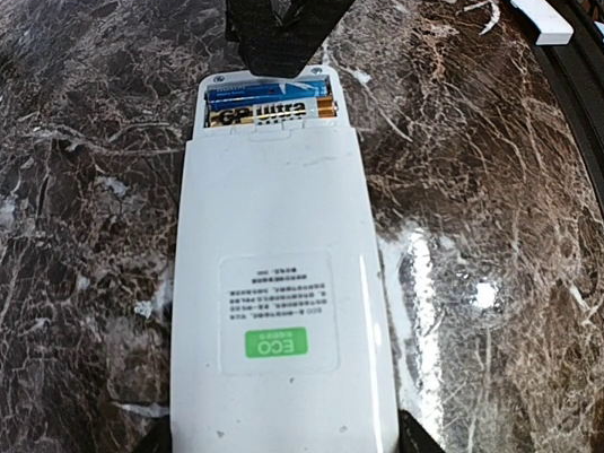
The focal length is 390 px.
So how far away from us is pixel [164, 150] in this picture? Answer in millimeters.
136
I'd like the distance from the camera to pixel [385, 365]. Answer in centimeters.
9
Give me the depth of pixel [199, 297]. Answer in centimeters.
9
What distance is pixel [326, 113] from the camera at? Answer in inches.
5
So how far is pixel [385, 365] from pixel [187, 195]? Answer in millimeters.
71
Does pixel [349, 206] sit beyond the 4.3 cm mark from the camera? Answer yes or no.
Yes.
